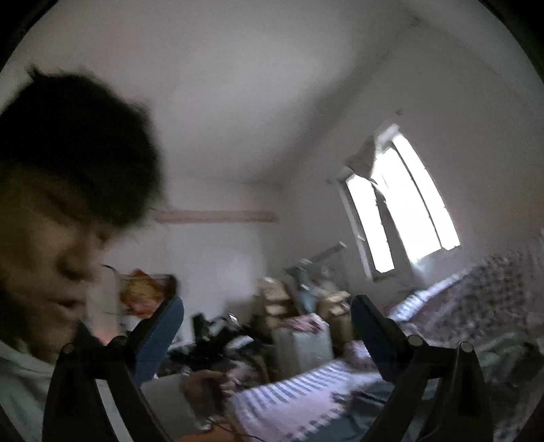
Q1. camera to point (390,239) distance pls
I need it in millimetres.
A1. Approximately 1538 millimetres

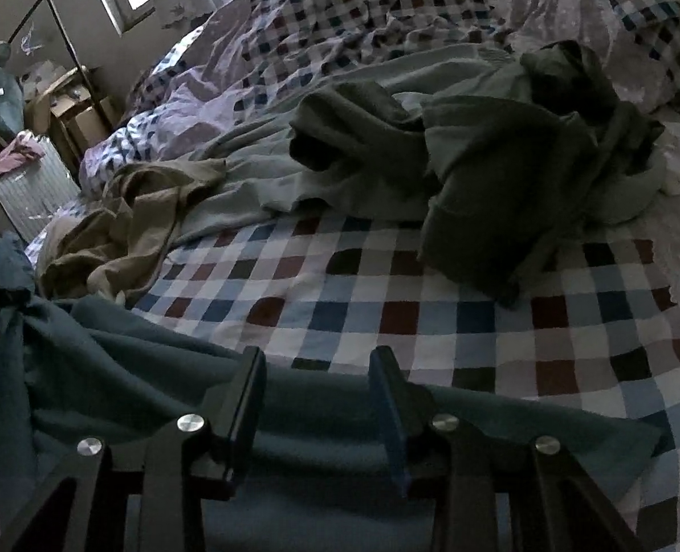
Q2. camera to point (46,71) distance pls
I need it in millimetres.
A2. Approximately 1038 millimetres

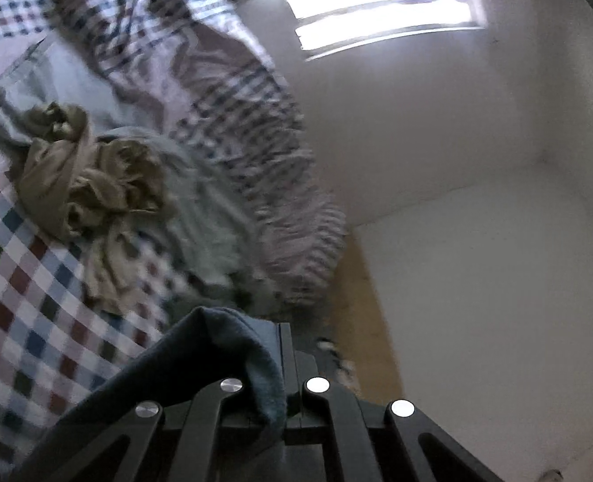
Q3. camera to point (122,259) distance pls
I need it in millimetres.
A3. Approximately 346 millimetres

